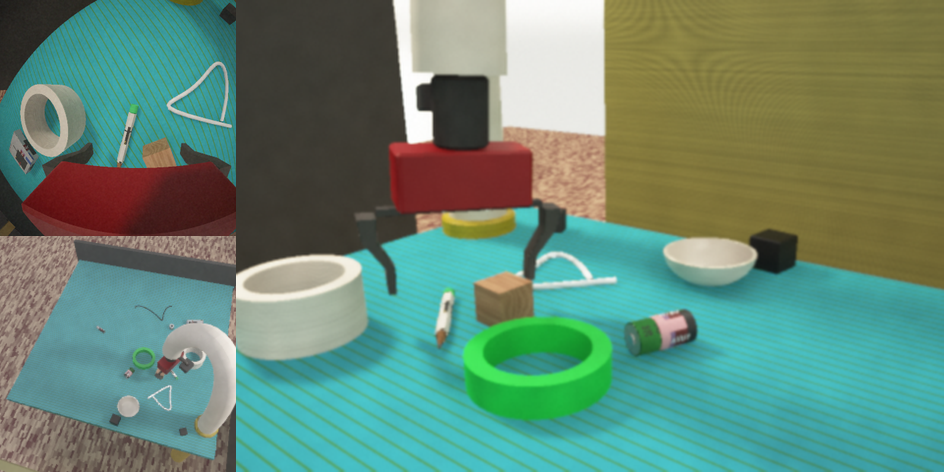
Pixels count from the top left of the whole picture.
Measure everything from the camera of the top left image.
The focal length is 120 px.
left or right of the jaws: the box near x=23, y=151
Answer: left
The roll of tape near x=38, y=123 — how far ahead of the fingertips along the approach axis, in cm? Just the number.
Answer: 2.1
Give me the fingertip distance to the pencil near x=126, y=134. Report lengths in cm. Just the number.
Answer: 2.9
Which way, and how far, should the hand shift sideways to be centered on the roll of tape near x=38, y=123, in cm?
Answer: 16.3 to the left
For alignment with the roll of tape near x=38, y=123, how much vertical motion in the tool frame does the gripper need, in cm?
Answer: 2.3 up
